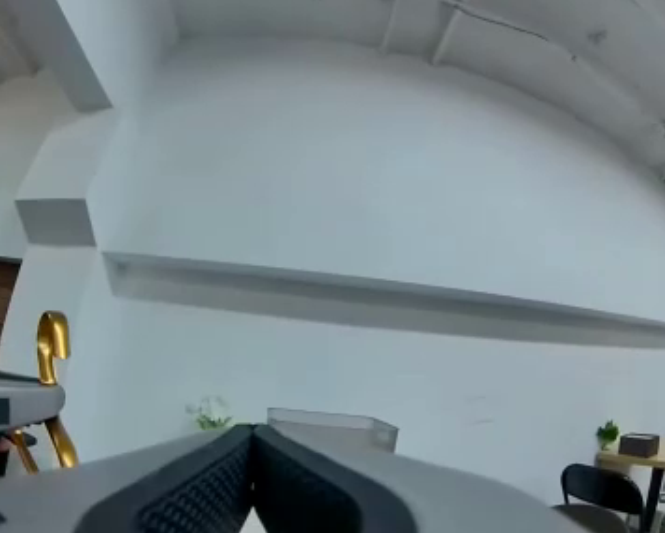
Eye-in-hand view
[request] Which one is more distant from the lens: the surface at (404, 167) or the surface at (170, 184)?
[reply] surface at (404, 167)
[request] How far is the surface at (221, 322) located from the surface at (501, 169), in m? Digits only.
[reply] 1.65
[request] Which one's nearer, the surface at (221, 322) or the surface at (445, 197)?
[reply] surface at (221, 322)
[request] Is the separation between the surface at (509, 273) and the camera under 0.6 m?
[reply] No.
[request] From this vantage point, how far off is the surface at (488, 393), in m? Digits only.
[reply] 1.20
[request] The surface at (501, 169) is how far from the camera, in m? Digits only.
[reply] 1.52
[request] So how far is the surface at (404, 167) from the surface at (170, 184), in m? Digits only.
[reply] 1.07
